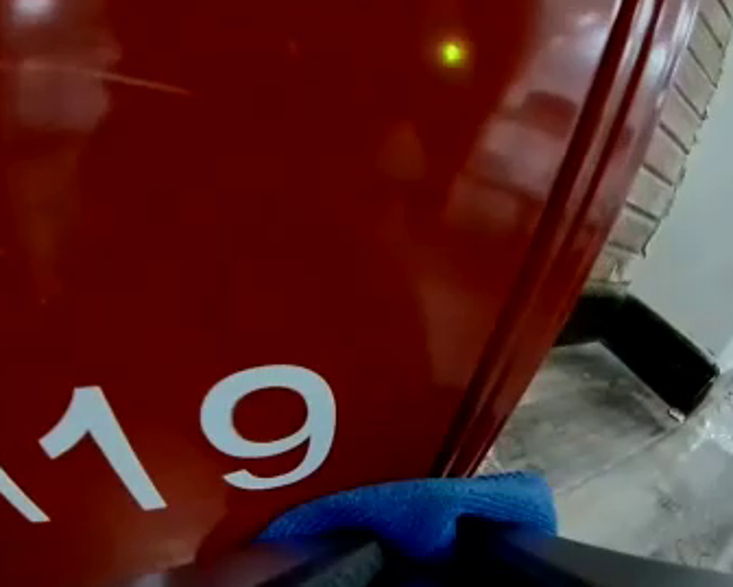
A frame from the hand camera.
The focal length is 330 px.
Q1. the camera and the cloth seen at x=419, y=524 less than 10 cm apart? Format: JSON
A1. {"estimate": true}

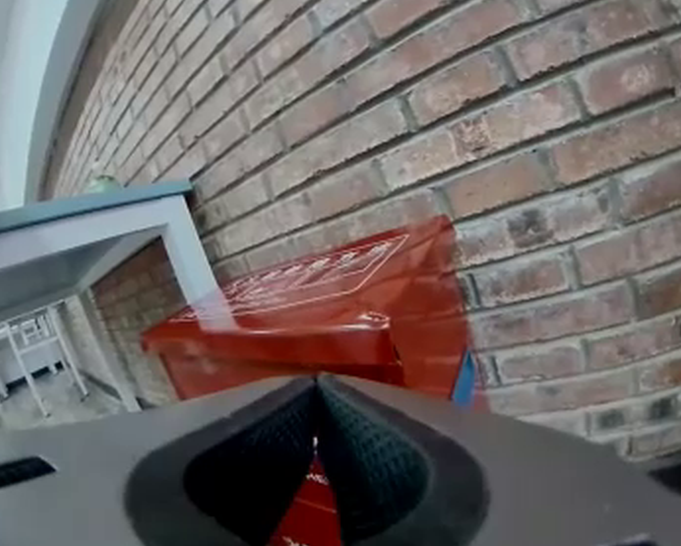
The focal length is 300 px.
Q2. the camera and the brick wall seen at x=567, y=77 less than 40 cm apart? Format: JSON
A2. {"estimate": true}

